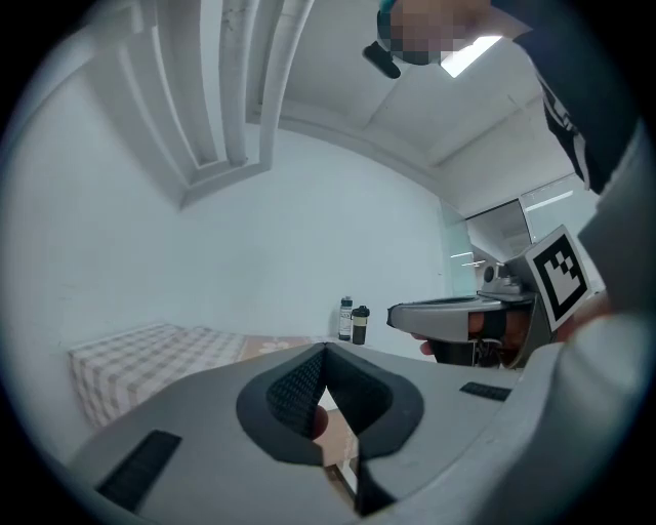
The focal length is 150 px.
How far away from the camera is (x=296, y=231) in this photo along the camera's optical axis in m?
0.995

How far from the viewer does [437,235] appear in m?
1.626

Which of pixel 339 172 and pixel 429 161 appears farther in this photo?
pixel 429 161

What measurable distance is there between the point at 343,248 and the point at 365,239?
21.6 centimetres

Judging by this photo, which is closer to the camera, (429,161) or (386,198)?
(386,198)

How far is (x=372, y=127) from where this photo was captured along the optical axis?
180.3 cm

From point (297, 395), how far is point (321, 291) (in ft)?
3.042

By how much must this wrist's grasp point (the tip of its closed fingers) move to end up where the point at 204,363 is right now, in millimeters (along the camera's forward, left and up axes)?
(267, 424, -290)

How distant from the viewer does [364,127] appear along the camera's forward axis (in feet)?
5.467

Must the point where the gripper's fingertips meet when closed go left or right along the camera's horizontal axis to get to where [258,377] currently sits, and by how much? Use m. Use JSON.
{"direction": "left", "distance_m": 0.037}

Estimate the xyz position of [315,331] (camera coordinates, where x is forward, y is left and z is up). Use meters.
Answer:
(0.917, 0.084, -0.442)

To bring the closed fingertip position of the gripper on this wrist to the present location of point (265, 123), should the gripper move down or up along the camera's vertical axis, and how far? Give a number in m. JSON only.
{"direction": "up", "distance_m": 0.816}

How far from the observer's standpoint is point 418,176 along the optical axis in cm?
203.4

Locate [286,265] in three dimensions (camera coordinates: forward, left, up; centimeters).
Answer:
(93.1, 25.9, -2.2)

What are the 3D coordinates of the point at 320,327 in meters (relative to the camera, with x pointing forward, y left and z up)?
(0.934, 0.052, -0.421)

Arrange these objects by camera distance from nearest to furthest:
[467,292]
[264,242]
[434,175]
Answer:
[264,242], [467,292], [434,175]

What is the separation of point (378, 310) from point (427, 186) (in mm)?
2220

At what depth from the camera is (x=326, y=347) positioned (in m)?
0.098

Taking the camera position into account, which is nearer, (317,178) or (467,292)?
(317,178)

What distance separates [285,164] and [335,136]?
0.958 metres

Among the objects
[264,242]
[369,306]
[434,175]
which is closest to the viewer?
[264,242]

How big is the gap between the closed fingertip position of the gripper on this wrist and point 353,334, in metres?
0.818

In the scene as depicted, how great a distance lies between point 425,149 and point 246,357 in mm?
3477

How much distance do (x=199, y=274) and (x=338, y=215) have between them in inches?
39.55

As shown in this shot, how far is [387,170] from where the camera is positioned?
1.504m

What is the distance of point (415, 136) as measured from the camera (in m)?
1.896

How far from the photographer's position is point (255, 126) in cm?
103.2
